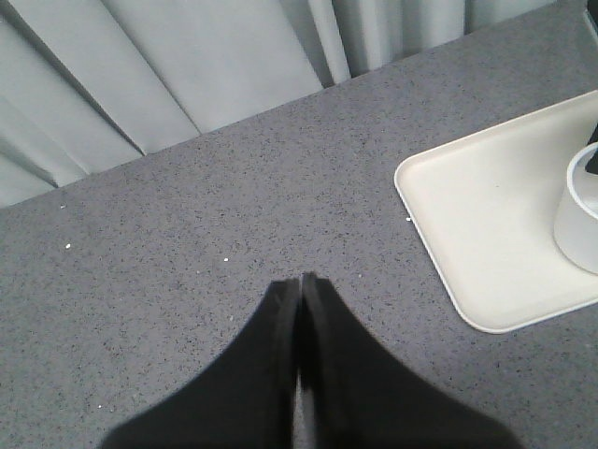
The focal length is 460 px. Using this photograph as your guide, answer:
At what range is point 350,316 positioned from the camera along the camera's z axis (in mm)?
94

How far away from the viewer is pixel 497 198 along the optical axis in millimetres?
482

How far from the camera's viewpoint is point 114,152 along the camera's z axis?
65.8 cm

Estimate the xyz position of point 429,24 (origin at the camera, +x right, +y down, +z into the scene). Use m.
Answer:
(0.179, -0.247, 0.638)

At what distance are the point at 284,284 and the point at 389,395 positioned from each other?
50 mm

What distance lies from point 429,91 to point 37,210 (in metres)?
0.573

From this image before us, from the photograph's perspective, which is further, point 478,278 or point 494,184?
point 494,184

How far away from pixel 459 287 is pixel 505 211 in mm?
98

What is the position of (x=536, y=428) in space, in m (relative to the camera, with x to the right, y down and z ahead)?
(0.185, 0.176, 0.360)

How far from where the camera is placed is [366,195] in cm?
53.2

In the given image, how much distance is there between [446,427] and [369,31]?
2.058 ft

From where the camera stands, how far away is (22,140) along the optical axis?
613 millimetres

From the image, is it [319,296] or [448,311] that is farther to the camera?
[448,311]

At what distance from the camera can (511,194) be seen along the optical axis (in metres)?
0.481

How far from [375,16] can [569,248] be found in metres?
0.375

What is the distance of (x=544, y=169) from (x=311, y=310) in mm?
468

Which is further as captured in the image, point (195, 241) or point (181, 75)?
point (181, 75)

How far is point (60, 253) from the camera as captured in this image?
605 mm

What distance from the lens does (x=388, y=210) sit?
20.18 inches

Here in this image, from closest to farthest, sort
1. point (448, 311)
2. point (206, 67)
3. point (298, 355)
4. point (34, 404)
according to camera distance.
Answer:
1. point (298, 355)
2. point (448, 311)
3. point (34, 404)
4. point (206, 67)

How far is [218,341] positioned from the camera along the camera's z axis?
18.66 inches

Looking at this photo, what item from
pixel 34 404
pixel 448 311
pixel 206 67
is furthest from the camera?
pixel 206 67

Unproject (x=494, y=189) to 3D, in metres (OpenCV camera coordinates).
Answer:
(0.207, -0.015, 0.490)
